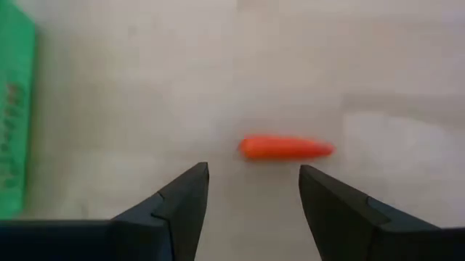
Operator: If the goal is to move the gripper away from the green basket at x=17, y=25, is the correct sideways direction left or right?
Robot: right
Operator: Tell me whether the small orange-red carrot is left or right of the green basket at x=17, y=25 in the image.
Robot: right
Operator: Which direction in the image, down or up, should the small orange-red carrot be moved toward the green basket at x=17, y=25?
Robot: up
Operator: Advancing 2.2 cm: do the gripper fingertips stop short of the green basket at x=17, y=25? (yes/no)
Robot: yes
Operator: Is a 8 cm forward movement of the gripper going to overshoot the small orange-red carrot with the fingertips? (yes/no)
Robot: yes
